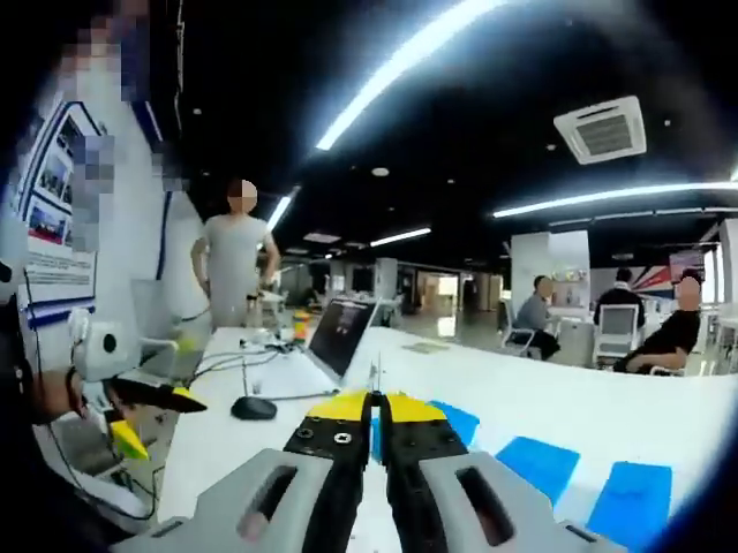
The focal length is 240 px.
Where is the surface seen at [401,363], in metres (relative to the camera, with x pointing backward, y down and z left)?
(-0.877, 0.321, -0.103)

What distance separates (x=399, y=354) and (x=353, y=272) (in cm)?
424.1

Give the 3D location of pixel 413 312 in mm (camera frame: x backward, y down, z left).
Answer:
(-4948, 711, -800)

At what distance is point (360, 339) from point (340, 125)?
2168mm

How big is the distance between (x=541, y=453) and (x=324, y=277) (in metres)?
5.21

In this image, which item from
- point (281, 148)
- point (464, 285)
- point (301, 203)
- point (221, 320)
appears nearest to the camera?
point (221, 320)

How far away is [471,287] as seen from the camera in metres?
4.75

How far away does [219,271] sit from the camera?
128.6 centimetres

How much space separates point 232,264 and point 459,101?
2.21 meters

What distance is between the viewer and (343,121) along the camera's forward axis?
1949 mm

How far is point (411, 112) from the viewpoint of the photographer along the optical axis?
6.257 ft

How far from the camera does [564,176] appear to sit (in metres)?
2.21

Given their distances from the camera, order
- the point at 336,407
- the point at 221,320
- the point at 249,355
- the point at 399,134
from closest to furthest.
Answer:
the point at 336,407
the point at 249,355
the point at 221,320
the point at 399,134

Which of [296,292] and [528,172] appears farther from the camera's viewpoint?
[296,292]

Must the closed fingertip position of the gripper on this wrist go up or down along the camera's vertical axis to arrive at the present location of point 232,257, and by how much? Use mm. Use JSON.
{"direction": "up", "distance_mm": 182}

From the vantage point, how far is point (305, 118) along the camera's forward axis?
2.05 m

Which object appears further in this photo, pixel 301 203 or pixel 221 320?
pixel 301 203

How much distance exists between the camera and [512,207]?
11.118 ft

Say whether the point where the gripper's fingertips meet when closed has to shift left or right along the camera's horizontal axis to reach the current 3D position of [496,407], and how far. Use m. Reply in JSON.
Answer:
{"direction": "right", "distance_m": 0.285}

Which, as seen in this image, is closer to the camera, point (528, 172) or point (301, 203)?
point (528, 172)

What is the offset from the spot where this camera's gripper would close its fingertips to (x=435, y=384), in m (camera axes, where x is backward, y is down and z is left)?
(-0.541, 0.263, -0.171)

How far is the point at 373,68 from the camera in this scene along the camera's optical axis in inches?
55.29

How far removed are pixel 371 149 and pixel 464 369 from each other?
262.2 cm

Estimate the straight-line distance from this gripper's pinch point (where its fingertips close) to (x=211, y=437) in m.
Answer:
0.39

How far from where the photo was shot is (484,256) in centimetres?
474.9

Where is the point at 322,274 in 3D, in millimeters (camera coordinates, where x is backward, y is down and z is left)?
(-5263, -77, 1140)

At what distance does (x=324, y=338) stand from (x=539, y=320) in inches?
98.98
